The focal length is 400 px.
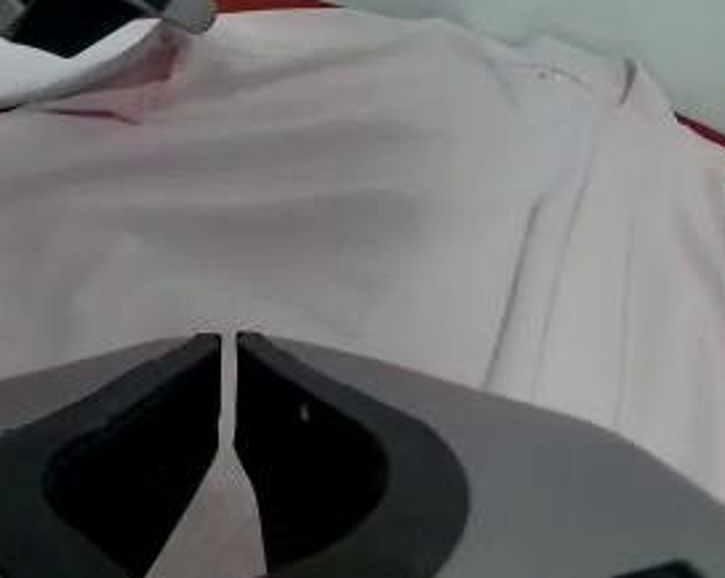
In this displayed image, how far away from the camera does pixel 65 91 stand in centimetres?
17.9

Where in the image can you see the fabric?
[195, 571]

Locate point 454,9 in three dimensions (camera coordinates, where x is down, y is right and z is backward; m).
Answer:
(-0.285, 0.119, -0.378)

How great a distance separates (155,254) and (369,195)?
10.1 centimetres

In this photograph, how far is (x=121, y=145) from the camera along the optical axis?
0.174 metres

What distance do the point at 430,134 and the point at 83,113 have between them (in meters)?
0.205

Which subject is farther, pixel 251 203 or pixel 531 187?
pixel 531 187

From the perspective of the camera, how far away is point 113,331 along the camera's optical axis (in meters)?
0.128

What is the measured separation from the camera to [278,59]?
0.814 ft

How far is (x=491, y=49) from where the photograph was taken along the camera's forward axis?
0.361 metres

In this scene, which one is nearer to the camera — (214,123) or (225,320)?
(225,320)

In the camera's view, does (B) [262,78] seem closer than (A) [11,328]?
No

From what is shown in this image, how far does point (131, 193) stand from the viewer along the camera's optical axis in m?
0.162

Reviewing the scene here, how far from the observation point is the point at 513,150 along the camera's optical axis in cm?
24.0

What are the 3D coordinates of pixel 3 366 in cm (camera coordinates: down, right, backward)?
(3.7, -11.6, -10.8)

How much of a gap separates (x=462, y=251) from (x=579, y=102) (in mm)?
237

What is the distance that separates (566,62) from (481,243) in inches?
11.47

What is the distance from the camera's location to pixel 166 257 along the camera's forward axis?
0.150 meters
